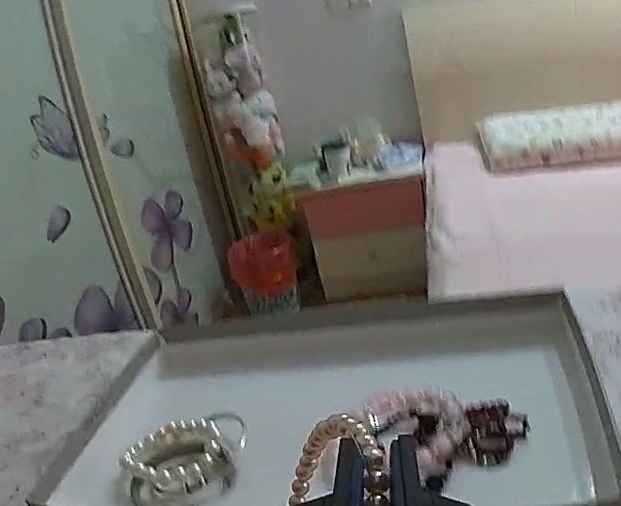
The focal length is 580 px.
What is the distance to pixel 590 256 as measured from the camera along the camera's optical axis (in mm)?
1166

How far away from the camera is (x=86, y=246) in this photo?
1598 millimetres

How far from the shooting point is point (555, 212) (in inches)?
55.95

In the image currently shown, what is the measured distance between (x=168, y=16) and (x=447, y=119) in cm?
120.3

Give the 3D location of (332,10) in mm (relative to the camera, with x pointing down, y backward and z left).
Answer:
(-972, -2194, -69)

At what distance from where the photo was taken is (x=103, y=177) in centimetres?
167.4

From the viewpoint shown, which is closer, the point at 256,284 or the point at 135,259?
the point at 135,259

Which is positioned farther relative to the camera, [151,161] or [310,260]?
[310,260]

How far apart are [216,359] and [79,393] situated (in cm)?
13.8

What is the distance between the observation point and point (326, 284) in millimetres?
2236

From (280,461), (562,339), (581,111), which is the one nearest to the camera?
(280,461)

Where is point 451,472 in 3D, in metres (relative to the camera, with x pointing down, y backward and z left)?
(0.117, -0.290, -0.074)

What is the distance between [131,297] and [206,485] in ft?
5.068

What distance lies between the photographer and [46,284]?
1.404 metres

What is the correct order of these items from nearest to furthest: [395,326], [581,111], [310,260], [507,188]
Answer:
[395,326], [507,188], [581,111], [310,260]

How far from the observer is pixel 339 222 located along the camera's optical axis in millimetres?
2133

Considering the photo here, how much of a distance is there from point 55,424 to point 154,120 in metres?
1.752

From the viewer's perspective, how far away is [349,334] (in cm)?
43.4

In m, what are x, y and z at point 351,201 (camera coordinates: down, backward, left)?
(-0.187, -2.091, -0.146)

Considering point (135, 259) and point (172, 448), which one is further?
point (135, 259)

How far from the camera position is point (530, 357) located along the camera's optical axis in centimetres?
37.3

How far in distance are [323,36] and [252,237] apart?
858 mm

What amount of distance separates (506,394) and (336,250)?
1.841 metres
